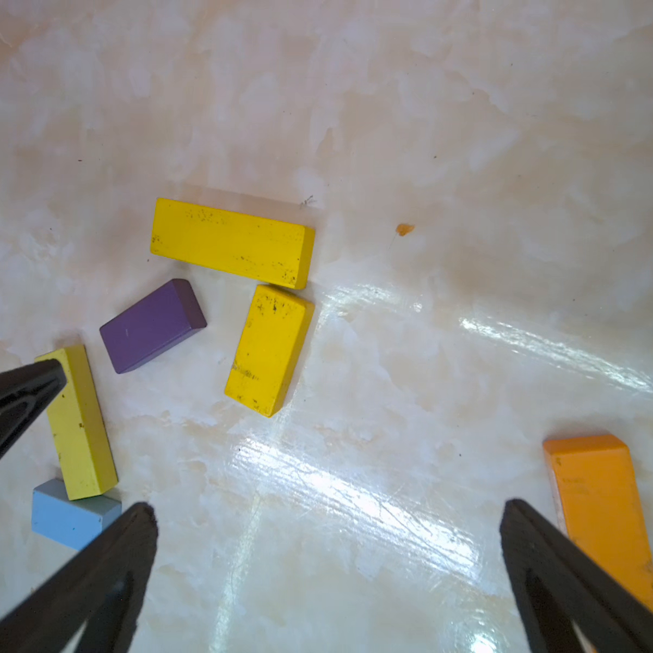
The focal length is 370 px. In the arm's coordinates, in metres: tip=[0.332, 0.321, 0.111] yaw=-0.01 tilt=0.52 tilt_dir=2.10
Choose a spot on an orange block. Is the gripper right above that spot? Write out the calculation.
Orange block: at (601, 507)
Where the gripper would land: (377, 419)
Offset right in the picture ≈ 0.094 m
Offset up in the picture ≈ -0.023 m
Picture right, in the arm's axes = (cos(yaw), sin(yaw)) = (cos(-0.01), sin(-0.01)) = (1.000, -0.010)
Picture up, in the arm's axes = (-sin(yaw), cos(yaw)) = (0.010, 1.000)
Move = offset right × picture right + offset up × picture up = 0.094 × (1.000, -0.010) + (-0.023) × (0.010, 1.000) = (0.094, -0.024) m
New position = tip + move = (0.332, 0.321) + (0.094, -0.024) = (0.426, 0.297) m
Length of the move = √(0.094² + (-0.024)²) = 0.097 m
Lined up (within 0.02 m)? 0.097 ≥ 0.02, so no
